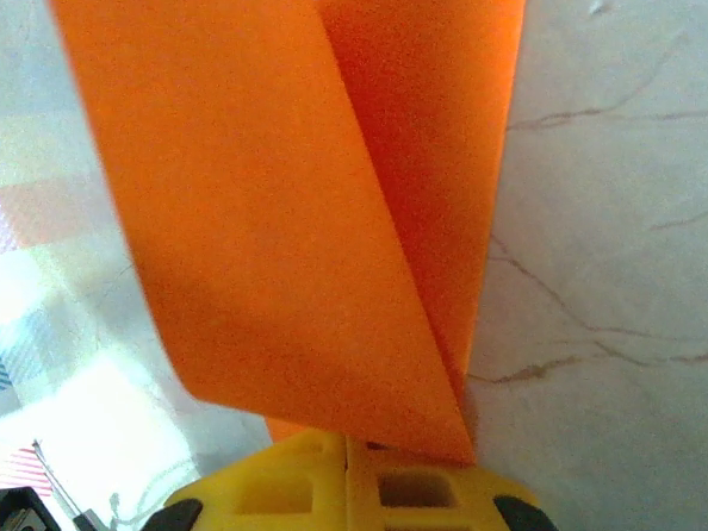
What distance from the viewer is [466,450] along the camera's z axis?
0.237 ft

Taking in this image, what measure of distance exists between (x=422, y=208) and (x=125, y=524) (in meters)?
0.351

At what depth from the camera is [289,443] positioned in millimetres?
80

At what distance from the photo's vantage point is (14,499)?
127 mm

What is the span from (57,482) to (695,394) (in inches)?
26.53

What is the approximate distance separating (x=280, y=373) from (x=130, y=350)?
0.425ft

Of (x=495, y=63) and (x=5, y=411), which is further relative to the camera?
(x=5, y=411)

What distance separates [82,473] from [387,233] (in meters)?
0.422

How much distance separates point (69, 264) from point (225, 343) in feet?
0.531

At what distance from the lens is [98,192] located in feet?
0.480

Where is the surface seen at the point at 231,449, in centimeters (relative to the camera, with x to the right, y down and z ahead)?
(-3.7, 5.6, 14.0)

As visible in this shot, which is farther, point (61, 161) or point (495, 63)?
point (61, 161)

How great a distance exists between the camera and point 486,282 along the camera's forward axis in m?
0.062

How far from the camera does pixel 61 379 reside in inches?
11.79

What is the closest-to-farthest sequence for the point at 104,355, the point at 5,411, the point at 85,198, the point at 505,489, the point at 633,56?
the point at 633,56 → the point at 505,489 → the point at 85,198 → the point at 104,355 → the point at 5,411

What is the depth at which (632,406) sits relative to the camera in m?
0.054

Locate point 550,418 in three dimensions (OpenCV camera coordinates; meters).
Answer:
(0.026, 0.020, 0.062)

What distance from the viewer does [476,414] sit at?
70mm

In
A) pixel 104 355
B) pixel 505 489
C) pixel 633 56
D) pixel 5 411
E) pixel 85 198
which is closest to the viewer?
pixel 633 56

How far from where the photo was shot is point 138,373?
17.9 centimetres

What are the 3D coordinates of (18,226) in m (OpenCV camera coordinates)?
(-0.180, -0.021, 0.244)

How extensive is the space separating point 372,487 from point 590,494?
2.9cm

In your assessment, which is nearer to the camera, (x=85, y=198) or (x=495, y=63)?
(x=495, y=63)
